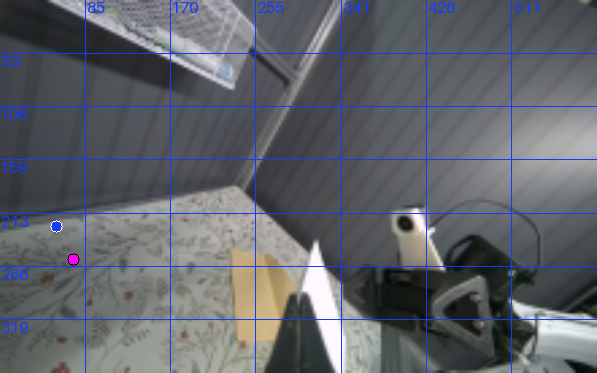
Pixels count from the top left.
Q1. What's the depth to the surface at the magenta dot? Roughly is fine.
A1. 352 millimeters

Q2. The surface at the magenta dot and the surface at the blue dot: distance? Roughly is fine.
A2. 78 millimeters

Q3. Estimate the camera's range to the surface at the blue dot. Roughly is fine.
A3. 375 millimeters

